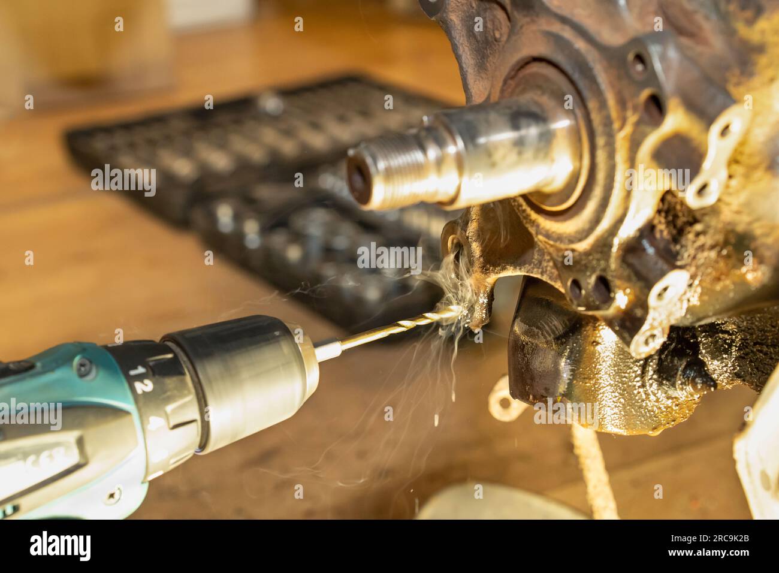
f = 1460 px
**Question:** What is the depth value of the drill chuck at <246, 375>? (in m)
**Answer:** 0.51m

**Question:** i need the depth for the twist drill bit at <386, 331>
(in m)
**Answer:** 0.57m

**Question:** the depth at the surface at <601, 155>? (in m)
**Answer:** 0.47m

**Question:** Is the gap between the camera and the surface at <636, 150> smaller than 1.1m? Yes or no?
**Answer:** yes

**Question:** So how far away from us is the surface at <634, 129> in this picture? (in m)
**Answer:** 0.46m

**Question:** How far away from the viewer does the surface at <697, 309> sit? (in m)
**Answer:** 0.49m

